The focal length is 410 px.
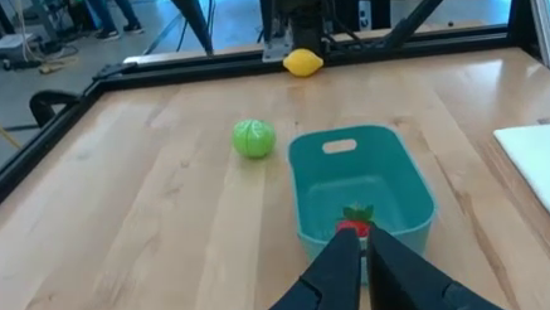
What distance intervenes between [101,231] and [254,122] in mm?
188

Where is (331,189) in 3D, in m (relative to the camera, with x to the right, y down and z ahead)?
(0.056, 0.034, 0.397)

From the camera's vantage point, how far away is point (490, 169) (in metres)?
0.385

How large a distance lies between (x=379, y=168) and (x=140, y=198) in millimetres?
249

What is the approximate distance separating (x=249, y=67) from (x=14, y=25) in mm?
4204

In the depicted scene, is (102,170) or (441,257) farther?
(102,170)

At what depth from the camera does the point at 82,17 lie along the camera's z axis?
4.178 metres

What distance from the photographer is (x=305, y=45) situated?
2.233 ft

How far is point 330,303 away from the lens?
0.064 metres

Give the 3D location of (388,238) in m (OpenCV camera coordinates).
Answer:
(0.027, 0.020, 0.095)

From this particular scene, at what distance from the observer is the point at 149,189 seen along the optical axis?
0.456 metres

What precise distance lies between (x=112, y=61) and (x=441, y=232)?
3666 millimetres

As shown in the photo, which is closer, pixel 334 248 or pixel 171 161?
pixel 334 248

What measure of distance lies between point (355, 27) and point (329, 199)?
0.753 metres

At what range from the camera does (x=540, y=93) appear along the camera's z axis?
501 mm

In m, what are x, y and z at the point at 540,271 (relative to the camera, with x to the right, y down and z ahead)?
(0.196, 0.086, 0.273)

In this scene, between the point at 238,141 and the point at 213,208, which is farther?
the point at 238,141

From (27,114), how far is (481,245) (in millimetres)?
3166

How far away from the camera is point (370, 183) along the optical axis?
1.295 ft

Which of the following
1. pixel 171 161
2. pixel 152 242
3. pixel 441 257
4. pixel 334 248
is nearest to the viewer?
pixel 334 248

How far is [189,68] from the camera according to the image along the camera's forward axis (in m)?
0.716

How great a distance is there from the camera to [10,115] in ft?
9.592

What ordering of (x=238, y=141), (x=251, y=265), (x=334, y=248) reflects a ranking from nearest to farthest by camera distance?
(x=334, y=248) < (x=251, y=265) < (x=238, y=141)
